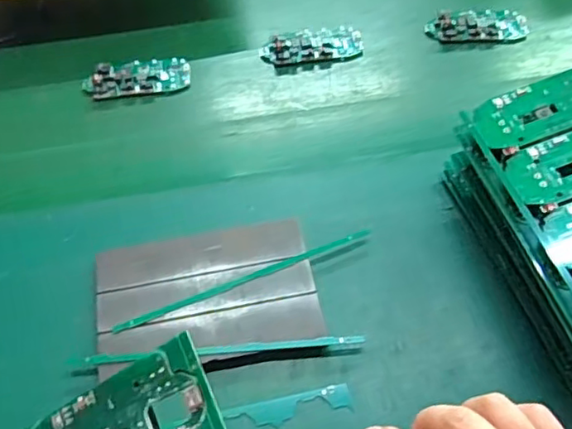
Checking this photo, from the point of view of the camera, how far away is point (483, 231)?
0.431m

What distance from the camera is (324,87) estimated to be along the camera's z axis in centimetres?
54.3

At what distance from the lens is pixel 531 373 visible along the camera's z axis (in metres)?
0.377

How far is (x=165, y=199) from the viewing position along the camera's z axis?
0.467m

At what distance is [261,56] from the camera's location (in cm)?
57.1

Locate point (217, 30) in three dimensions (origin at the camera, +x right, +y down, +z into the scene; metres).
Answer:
(-0.070, -0.188, 0.598)

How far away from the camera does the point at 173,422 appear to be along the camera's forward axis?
0.245 metres

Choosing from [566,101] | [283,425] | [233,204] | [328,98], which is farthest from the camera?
[328,98]

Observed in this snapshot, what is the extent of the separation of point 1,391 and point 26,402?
0.020m

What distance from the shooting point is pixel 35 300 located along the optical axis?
1.359 feet

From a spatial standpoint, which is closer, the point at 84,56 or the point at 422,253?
the point at 422,253

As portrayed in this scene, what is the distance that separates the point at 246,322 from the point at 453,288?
0.147m

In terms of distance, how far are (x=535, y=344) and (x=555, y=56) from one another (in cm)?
31.3

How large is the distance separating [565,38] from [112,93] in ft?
1.437

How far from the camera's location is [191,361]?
245 millimetres

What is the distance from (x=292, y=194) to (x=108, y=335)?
0.173 meters

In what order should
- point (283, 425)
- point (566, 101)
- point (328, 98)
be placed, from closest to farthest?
point (283, 425), point (566, 101), point (328, 98)

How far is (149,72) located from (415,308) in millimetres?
332

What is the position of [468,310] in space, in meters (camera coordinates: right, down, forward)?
(0.125, 0.065, 0.402)

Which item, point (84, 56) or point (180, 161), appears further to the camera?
point (84, 56)

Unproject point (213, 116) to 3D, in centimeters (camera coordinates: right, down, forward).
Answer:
(-6.5, -8.8, 52.6)

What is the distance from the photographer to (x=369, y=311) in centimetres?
40.6

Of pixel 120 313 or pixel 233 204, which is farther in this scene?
pixel 233 204
